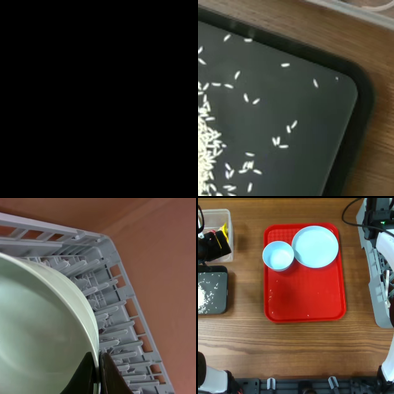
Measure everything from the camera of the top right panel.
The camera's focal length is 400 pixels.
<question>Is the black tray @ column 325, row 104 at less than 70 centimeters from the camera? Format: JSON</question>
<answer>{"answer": true}</answer>
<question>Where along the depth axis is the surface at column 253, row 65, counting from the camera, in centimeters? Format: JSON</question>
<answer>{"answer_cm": 30.5}</answer>
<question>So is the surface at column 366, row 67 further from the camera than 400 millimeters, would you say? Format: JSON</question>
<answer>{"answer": false}</answer>
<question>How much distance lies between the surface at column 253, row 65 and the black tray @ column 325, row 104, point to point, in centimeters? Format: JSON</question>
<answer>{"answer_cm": 5.9}</answer>
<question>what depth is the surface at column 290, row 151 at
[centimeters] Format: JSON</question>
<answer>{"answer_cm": 30.6}</answer>
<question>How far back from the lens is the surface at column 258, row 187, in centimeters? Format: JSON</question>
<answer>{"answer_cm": 31.0}</answer>
